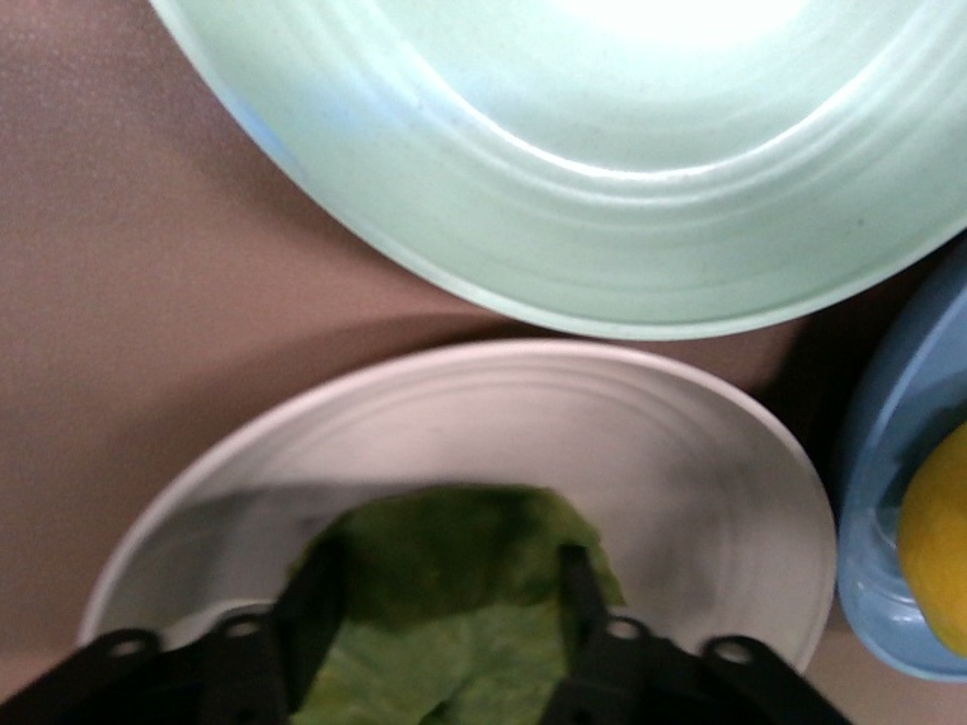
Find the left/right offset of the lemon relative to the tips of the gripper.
Right by 13.4 cm.
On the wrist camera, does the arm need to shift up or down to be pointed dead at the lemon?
Up.
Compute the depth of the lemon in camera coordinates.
16.2 cm.
